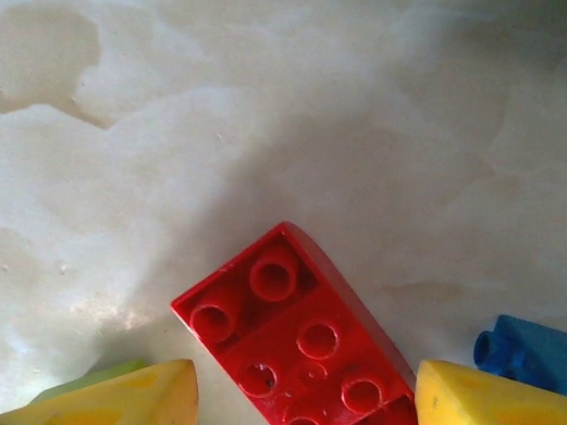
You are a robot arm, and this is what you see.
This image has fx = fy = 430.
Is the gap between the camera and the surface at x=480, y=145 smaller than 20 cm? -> Yes.
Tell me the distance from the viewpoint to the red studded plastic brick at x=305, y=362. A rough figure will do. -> 9 cm.
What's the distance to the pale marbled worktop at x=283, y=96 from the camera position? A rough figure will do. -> 10 cm.
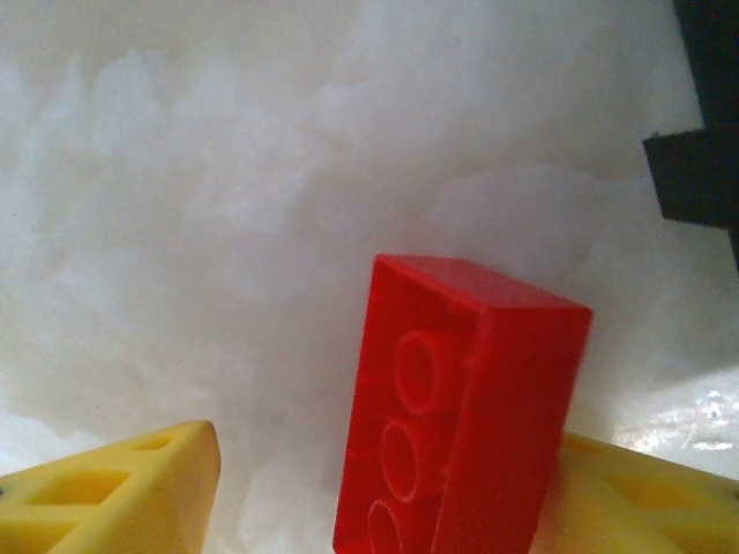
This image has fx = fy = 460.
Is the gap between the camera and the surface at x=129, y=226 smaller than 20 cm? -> Yes.
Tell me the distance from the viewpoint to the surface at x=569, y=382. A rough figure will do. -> 6 cm.
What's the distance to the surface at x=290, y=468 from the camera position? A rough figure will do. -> 11 cm.
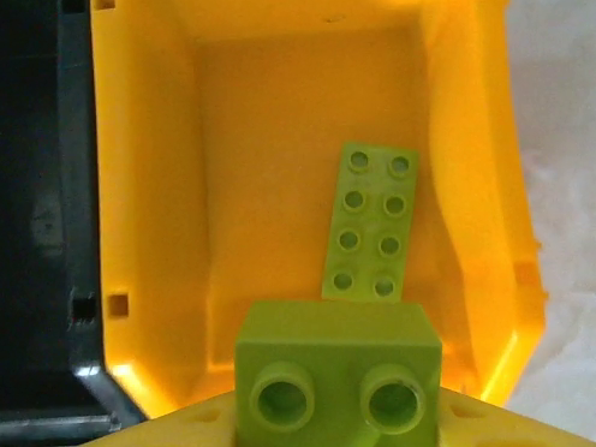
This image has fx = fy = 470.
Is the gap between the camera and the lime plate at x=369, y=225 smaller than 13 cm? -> No.
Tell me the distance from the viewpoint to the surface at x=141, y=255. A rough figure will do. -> 14 cm.
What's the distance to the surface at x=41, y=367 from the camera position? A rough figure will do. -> 21 cm.
